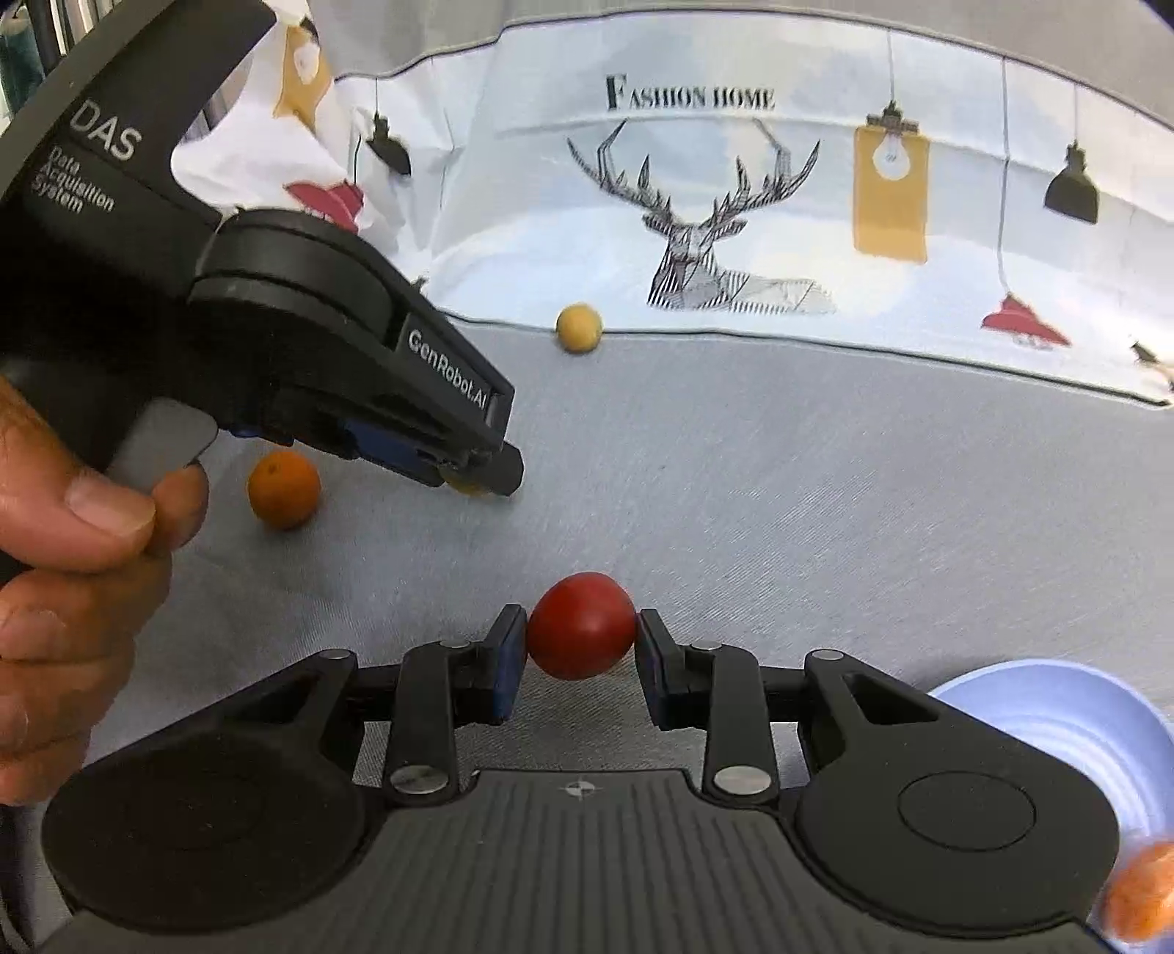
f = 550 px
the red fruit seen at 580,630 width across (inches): 1.1
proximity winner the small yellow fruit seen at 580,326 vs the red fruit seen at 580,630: red fruit
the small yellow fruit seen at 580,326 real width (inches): 1.0
